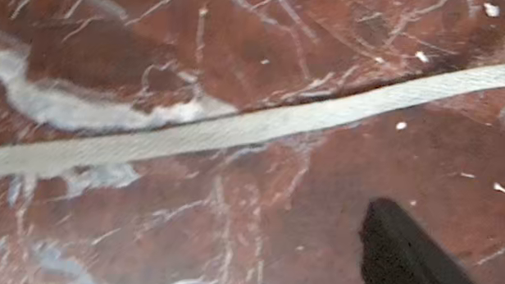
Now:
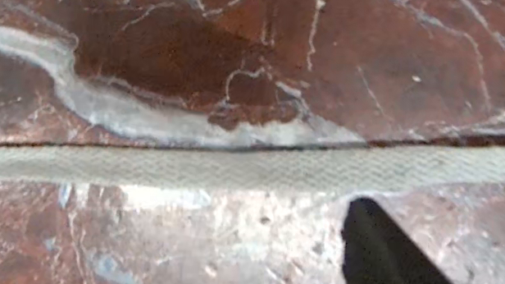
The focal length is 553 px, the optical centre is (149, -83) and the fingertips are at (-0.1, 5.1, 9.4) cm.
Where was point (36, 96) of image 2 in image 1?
out of view
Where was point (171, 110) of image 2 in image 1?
[104, 103]
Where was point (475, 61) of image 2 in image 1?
[296, 47]
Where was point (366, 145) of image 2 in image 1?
[239, 113]
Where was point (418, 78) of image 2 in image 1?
[266, 61]
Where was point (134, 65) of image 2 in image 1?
[75, 67]
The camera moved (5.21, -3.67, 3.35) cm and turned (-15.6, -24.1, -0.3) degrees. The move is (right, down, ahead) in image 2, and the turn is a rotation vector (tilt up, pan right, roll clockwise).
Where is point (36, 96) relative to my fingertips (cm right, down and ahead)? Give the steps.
Match in image 1: out of view, so can't triangulate
Estimated depth ≈ 13.5 cm
Right of the camera ≈ -2.8 cm
Down from the camera ≈ 4.1 cm
From the fingertips = (right, down, depth) - fingertips = (-2.8, 4.1, 13.5) - (-0.1, 5.1, 9.4) = (-2.7, -1.0, 4.1) cm
Between the fingers? no
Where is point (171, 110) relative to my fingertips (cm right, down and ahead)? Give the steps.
Match in image 1: (104, 103)
Lens distortion: small
Corrected for the turn = (104, 103) rotated by (15.6, 24.1, 0.3) degrees = (341, -50)
Disparity in x = 341 - 171 = 170 px
Pixels from centre = 341 - 149 = 192 px
Depth = (focal length · move right - pixels from centre · move ahead) / disparity = (553 · 5.21 - 192 · 3.35) / 170 = (2881.13 - 643.2) / 170 = 2237.93 / 170 = 13.2 cm
Right of the camera ≈ 0.5 cm
Down from the camera ≈ 4.3 cm
From the fingertips = (right, down, depth) - fingertips = (0.5, 4.3, 13.2) - (-0.1, 5.1, 9.4) = (0.6, -0.8, 3.8) cm
Between the fingers? no
